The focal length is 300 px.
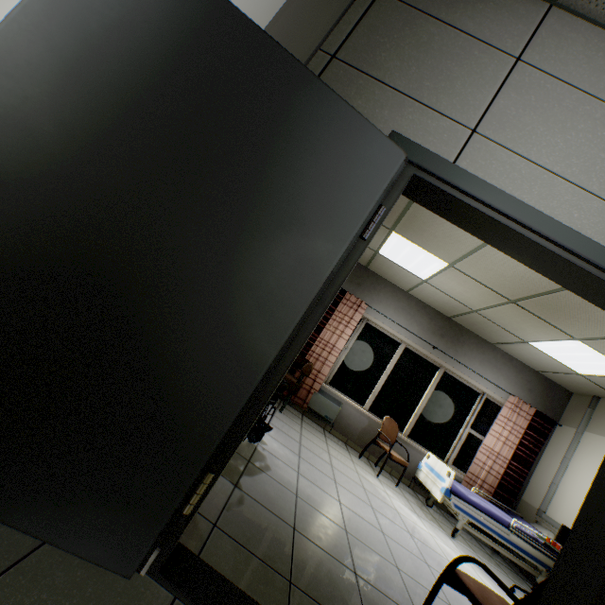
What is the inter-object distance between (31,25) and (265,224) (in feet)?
3.40

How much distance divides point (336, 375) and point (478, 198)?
534cm

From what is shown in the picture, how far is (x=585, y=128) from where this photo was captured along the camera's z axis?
149cm

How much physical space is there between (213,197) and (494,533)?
225 inches

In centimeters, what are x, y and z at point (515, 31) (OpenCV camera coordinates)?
(112, -142, 158)

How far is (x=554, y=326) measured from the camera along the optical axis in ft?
14.2

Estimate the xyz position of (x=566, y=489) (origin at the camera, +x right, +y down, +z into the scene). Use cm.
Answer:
(444, 314, 509)

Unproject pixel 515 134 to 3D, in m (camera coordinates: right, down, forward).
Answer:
(1.05, -0.82, 1.49)

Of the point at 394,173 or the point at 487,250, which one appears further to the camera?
the point at 487,250

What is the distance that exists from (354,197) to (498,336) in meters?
5.69

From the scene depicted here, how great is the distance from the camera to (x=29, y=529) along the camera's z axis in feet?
3.39

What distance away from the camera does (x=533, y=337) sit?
194 inches

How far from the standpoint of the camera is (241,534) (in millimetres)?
1731

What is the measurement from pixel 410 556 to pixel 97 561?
2.93m

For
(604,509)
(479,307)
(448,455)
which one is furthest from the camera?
(448,455)

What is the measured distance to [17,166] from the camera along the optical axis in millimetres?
1038

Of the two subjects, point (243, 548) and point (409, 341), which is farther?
point (409, 341)

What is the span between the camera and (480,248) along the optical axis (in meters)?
3.73

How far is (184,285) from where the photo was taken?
1.15m

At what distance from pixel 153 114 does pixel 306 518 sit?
2736 millimetres

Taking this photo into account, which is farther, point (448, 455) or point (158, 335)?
point (448, 455)

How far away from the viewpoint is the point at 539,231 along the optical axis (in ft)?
4.52

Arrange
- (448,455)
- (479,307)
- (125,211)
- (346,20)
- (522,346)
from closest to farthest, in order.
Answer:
(125,211), (346,20), (479,307), (522,346), (448,455)
